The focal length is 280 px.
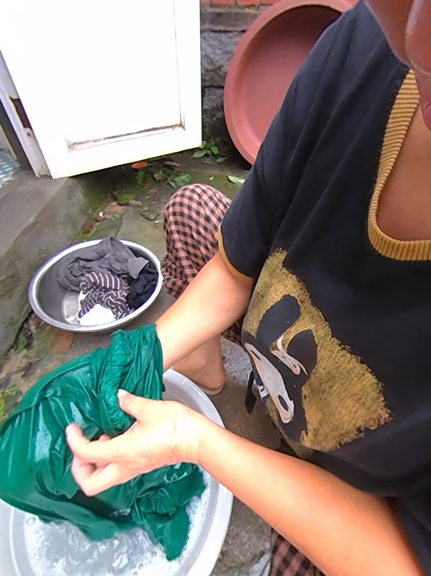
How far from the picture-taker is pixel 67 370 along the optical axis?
1.117 feet

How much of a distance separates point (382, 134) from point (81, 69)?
977 mm

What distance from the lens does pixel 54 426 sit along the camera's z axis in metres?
0.314

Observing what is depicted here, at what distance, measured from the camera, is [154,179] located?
1.613m

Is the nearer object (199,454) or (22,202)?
(199,454)

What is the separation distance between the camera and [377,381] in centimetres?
17.9

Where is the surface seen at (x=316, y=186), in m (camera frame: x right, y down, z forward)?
(0.083, -0.083, 0.225)

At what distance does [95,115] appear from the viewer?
104.2 centimetres

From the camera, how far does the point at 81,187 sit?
1.297m

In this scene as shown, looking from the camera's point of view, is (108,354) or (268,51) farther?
(268,51)

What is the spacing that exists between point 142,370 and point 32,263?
2.743 feet

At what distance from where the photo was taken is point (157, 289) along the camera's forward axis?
0.837 meters

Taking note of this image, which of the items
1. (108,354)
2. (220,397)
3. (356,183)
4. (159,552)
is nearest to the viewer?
(356,183)

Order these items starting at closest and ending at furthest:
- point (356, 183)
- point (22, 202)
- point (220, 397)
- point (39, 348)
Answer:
point (356, 183) < point (220, 397) < point (39, 348) < point (22, 202)

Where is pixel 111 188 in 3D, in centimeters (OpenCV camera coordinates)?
(-57.1, -54.5, 150.7)

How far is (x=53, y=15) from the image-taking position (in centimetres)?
58.4

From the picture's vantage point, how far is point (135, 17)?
87.4 centimetres

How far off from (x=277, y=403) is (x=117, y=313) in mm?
646

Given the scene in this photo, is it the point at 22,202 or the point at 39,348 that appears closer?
the point at 39,348

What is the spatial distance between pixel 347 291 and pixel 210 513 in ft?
1.604

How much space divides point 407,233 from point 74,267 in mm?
933

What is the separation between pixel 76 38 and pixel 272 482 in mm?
1007

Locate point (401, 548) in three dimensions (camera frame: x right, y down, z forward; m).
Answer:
(0.130, 0.182, 0.193)
